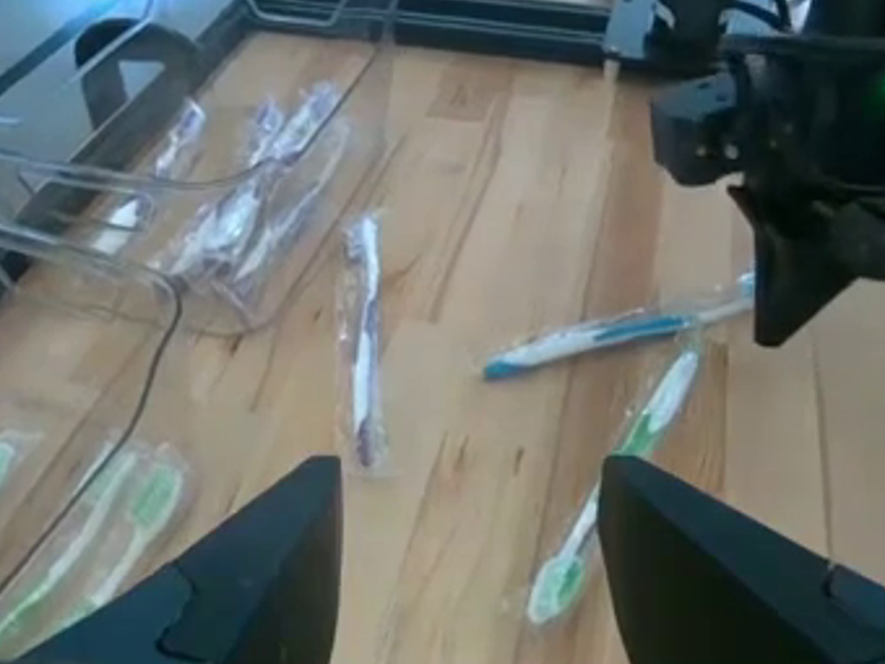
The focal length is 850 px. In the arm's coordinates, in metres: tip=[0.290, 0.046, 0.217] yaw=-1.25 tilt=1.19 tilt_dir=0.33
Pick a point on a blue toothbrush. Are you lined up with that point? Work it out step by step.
Blue toothbrush: pixel (615, 337)
Where the gripper would land if lowered vertically: below the picture
Gap right in the picture ≈ 0.095 m
Gap up in the picture ≈ 0.272 m
Picture right, in the arm's axes = (cos(yaw), sin(yaw)) = (cos(-1.25), sin(-1.25)) = (0.315, -0.949)
Picture up, in the arm's axes = (-sin(yaw), cos(yaw)) = (0.949, 0.315)
Move = gap right * picture right + gap up * picture up = 0.095 * (0.315, -0.949) + 0.272 * (0.949, 0.315) = (0.288, -0.004) m
Goal = tip + move = (0.290, 0.046) + (0.288, -0.004) = (0.578, 0.042) m
Length of the move = sqrt(0.288^2 + (-0.004)^2) = 0.288 m
Lined up (within 0.02 m)? 0.288 >= 0.02, so no
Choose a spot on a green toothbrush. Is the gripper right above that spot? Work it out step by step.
Green toothbrush: pixel (644, 428)
Where the gripper would land if lowered vertically: below the picture
Gap right in the picture ≈ 0.098 m
Gap up in the picture ≈ 0.210 m
Picture right, in the arm's axes = (cos(yaw), sin(yaw)) = (cos(-1.25), sin(-1.25)) = (0.315, -0.949)
Picture up, in the arm's axes = (-sin(yaw), cos(yaw)) = (0.949, 0.315)
Move = gap right * picture right + gap up * picture up = 0.098 * (0.315, -0.949) + 0.210 * (0.949, 0.315) = (0.230, -0.027) m
Goal = tip + move = (0.290, 0.046) + (0.230, -0.027) = (0.520, 0.019) m
Length of the move = sqrt(0.230^2 + (-0.027)^2) = 0.232 m
Lined up (within 0.02 m)? 0.232 >= 0.02, so no
